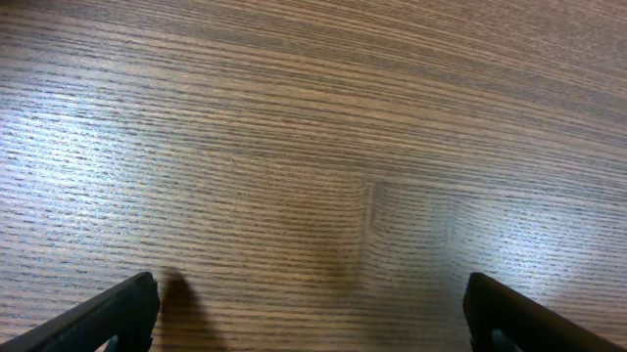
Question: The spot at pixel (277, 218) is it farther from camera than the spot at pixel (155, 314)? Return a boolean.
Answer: true

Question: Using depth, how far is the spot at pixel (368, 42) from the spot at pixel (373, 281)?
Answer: 9.8 cm

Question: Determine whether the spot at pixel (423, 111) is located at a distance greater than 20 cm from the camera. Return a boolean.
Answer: false

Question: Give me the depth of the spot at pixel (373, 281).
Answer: 12.1 cm

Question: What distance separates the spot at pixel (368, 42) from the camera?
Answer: 13.4 cm

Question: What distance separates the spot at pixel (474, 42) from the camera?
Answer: 14.6 cm

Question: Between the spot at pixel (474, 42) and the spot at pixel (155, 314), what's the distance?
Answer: 16.8 cm

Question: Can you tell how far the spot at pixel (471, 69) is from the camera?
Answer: 14.4 cm

